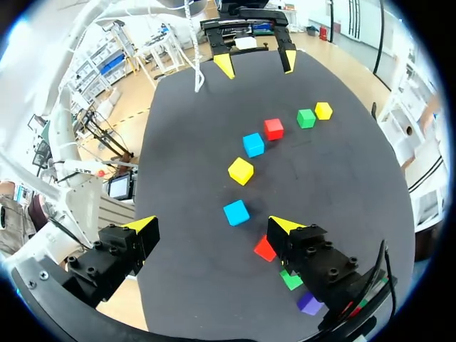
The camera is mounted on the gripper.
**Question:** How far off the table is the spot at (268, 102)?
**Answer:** 0.0 centimetres

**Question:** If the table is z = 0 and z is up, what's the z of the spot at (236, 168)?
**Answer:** 3.0 centimetres

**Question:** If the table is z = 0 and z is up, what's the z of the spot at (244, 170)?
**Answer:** 3.0 centimetres

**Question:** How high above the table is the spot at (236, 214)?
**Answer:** 2.9 centimetres

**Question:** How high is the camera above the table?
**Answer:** 24.9 centimetres

